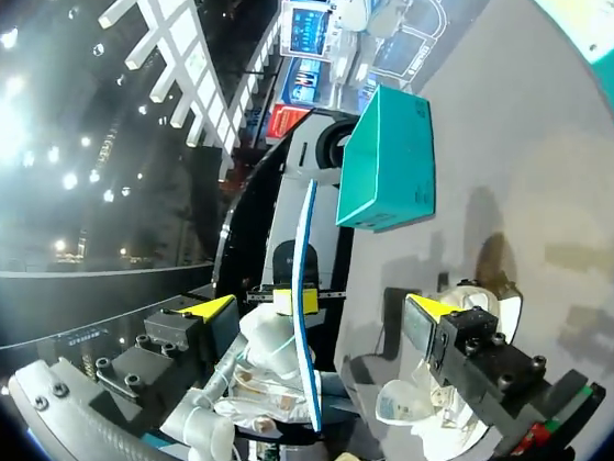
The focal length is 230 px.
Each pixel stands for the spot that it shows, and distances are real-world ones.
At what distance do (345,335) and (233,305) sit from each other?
3.020ft

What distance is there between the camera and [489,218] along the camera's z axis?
0.272 m

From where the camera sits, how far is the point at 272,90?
588.7cm

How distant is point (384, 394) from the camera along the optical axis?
0.704ft

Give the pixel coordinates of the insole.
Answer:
(302, 293)

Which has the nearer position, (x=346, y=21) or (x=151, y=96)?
(x=151, y=96)

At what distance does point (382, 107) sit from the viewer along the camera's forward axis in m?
0.444

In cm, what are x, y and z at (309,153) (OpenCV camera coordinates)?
(2.1, -96.8, 280.9)

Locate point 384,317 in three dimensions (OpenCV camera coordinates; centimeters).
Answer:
(21.0, 24.3, 58.5)

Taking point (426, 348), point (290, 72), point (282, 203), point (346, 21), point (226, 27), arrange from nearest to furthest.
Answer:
point (426, 348)
point (282, 203)
point (346, 21)
point (226, 27)
point (290, 72)

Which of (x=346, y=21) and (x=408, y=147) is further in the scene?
(x=346, y=21)

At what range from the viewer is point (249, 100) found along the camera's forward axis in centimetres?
587.1

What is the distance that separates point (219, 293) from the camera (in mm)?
2710

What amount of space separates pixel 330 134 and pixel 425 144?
250.0 centimetres

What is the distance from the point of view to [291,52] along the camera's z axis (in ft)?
18.101

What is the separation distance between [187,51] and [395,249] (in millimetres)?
5616

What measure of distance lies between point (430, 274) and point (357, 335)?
1.485ft

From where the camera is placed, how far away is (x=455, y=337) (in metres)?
0.062
